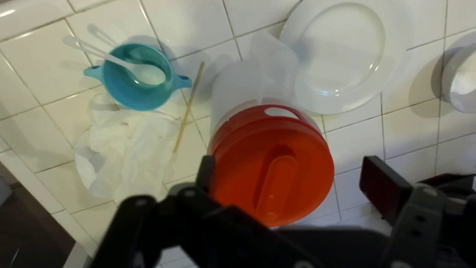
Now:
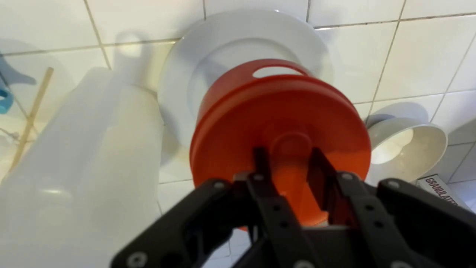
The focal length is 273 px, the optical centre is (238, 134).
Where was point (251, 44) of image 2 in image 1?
[336, 11]
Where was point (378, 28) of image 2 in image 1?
out of view
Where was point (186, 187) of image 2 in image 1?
hidden
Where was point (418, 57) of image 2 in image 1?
out of view
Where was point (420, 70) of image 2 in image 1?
out of view
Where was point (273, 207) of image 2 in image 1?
on the gripper
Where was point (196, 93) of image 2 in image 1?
[300, 59]
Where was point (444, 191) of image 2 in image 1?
out of view
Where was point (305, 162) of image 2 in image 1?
moved
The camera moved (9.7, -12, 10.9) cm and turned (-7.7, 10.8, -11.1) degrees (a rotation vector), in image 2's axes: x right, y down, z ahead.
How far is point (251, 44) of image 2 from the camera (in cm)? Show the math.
Match in image 1: (336, 11)
Lens distortion: small
With the camera's turn undone = (336, 11) rotated by (7.7, -10.8, 11.1) degrees = (311, -10)
Disparity in x = 311 - 251 = 60 px
Pixels from centre = 311 - 238 = 73 px
Depth = (focal length · move right - pixels from centre · move ahead) / disparity = (273 · 9.7 - 73 · 10.9) / 60 = (2648.1 - 795.7) / 60 = 1852.4 / 60 = 30.9 cm
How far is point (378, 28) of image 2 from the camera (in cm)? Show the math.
Match in image 1: out of view, so can't triangulate
Depth by eye ≈ 32.3 cm
